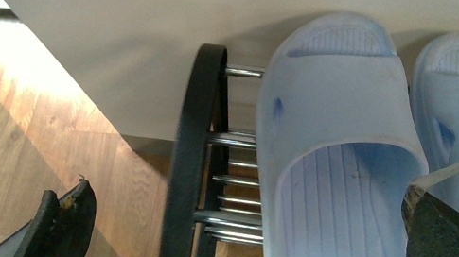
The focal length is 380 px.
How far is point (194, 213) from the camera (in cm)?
19.9
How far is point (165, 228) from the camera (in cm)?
19.8
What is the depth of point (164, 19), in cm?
30.8
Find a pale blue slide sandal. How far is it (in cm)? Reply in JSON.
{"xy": [341, 155], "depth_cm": 26.0}
